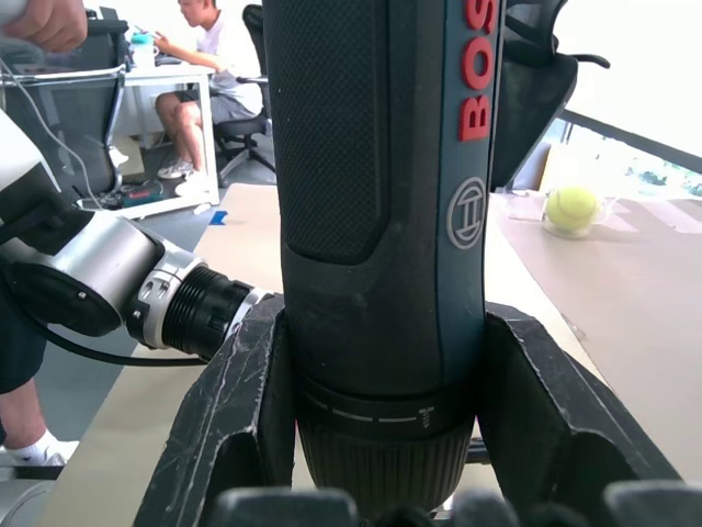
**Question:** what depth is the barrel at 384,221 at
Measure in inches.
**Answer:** 2.5 in

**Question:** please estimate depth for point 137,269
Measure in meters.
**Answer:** 0.272 m

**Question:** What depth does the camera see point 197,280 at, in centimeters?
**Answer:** 27.4 cm

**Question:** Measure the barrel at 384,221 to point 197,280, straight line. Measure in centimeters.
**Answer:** 23.7 cm

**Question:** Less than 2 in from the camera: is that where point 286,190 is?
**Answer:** no

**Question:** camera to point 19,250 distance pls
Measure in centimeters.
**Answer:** 24.9 cm

